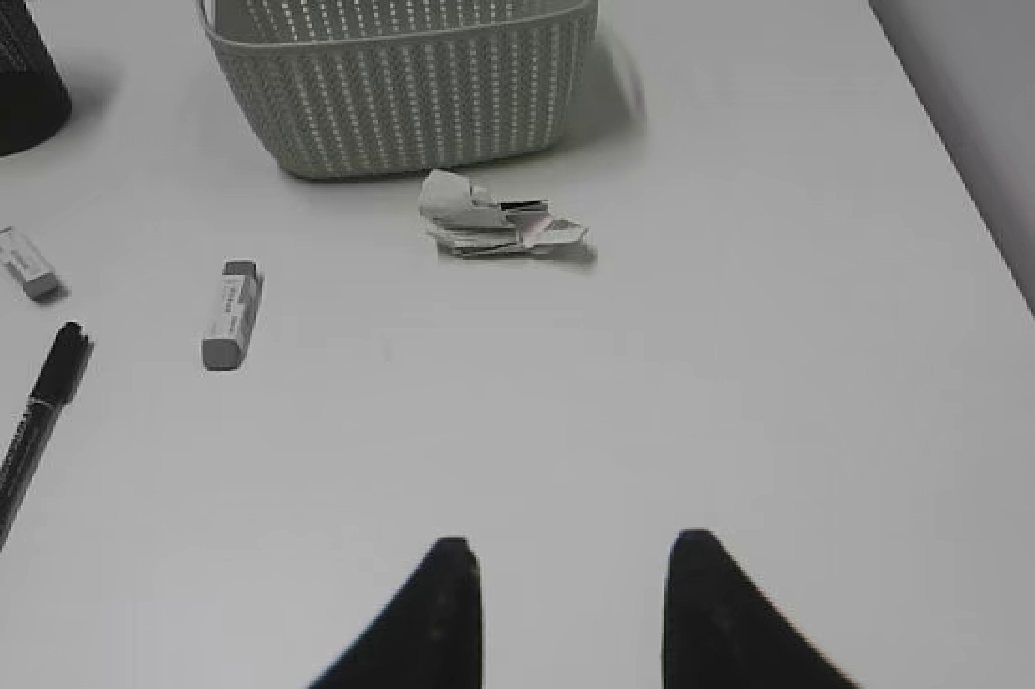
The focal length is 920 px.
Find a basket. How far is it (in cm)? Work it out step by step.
Location: (398, 85)
Edges: (232, 90), (574, 90)
Span in the image = 574 - 232 = 342 px
True span ≈ 17.9 cm
Distance = focal length * true span / span in the image = 920 * 17.9 / 342 = 48.2 cm
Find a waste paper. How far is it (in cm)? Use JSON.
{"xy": [493, 215], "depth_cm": 48.0}
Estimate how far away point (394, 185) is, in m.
0.527
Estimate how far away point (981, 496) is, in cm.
40.6
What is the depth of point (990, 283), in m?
0.485
